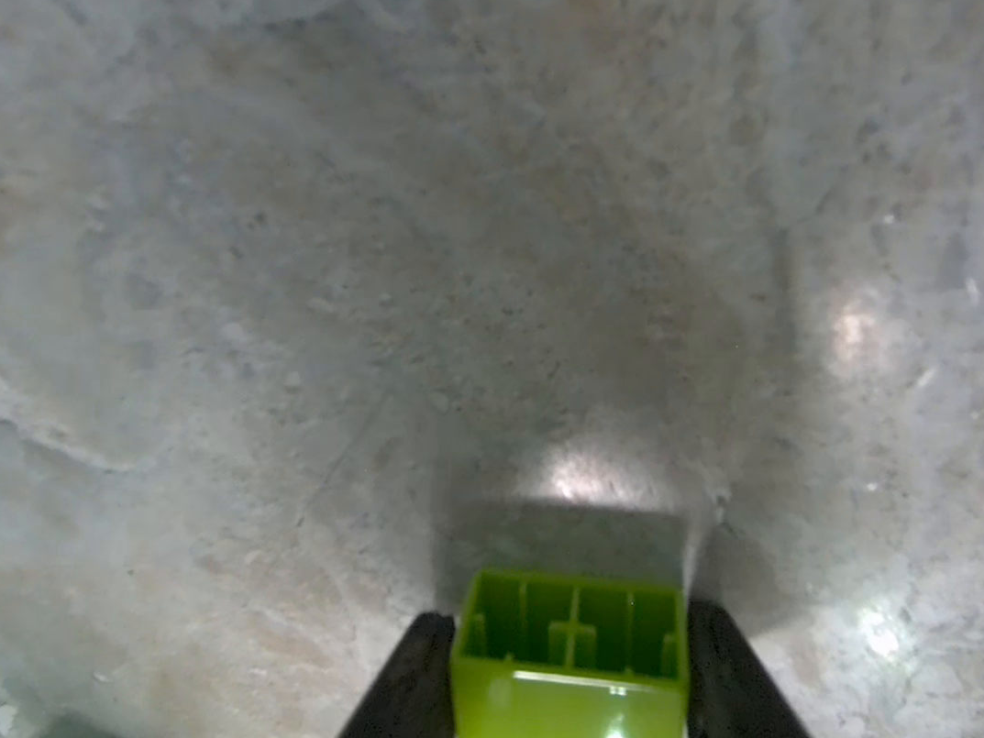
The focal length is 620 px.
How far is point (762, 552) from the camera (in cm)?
8.9
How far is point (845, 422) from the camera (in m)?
0.080
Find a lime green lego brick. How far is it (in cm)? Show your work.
Pixel: (568, 666)
Edges: (454, 704), (683, 721)
Apparent size = sqrt((683 - 454)^2 + (721 - 704)^2) = 230 px
Physical size: about 3.0 cm
Depth = focal length * physical size / apparent size = 620 * 3.0 / 230 = 8.1 cm
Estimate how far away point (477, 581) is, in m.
0.087
